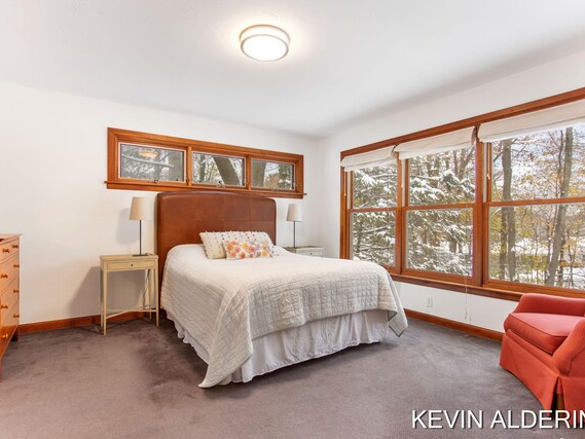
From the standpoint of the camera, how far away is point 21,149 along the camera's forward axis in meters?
3.19

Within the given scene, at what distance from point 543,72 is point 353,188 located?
8.18 feet

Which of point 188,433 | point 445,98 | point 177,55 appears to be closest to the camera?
point 188,433

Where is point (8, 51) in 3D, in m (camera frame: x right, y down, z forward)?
(-2.23, -1.32, 2.56)

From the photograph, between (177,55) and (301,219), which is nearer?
(177,55)

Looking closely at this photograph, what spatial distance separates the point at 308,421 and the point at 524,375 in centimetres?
147

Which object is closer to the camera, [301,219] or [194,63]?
[194,63]

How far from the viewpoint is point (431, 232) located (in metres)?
3.72

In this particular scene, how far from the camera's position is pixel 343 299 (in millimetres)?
2631

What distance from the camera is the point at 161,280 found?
3724 millimetres

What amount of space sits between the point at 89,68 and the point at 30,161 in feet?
3.91

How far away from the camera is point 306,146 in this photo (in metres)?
5.14

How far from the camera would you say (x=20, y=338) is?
9.90ft

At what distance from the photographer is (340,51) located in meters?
2.54

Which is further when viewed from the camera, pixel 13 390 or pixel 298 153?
pixel 298 153

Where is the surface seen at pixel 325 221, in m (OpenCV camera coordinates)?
(0.52, 0.03, 5.08)

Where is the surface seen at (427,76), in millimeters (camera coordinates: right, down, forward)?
(1245, -1320, 2986)

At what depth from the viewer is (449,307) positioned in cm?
341

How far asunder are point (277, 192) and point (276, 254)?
1.27m

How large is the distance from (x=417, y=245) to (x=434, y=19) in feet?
8.02

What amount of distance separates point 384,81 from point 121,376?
3.29 m

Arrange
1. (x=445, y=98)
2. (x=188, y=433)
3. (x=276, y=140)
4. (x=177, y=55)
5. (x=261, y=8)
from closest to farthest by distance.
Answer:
(x=188, y=433)
(x=261, y=8)
(x=177, y=55)
(x=445, y=98)
(x=276, y=140)

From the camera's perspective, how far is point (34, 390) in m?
2.08
